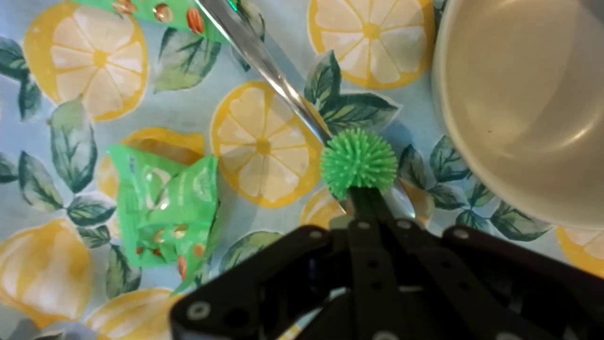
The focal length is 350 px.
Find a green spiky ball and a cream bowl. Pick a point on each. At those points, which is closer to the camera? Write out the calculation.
Green spiky ball: pixel (357, 162), depth ≈ 17.0 cm
Cream bowl: pixel (514, 95), depth ≈ 20.4 cm
Depths: 17.0 < 20.4
Closer to the camera: green spiky ball
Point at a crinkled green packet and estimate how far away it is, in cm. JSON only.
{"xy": [162, 212], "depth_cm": 18.9}
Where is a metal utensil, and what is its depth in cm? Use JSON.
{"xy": [283, 88], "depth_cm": 21.1}
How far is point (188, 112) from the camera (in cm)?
22.2
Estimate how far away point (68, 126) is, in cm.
22.4
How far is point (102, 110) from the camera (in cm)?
22.3
